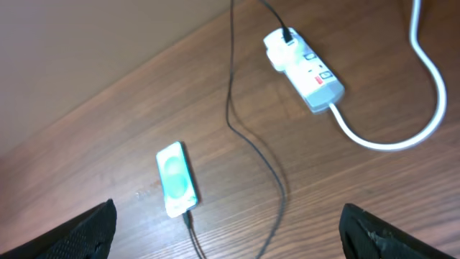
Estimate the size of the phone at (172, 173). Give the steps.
True size ≈ 14.9 cm
Endpoints: (165, 147), (184, 212)
Apparent size = √((184 - 165)² + (212 - 147)²) = 68 px
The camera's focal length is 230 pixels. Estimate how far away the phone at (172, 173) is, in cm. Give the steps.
Depth = focal length × true size / apparent size = 230 × 14.9 / 68 = 50.4 cm
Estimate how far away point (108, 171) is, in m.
0.583
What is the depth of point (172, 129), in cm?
54.7
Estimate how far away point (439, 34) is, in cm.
38.7
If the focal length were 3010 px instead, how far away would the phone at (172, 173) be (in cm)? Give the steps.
Depth = focal length × true size / apparent size = 3010 × 14.9 / 68 = 659.5 cm
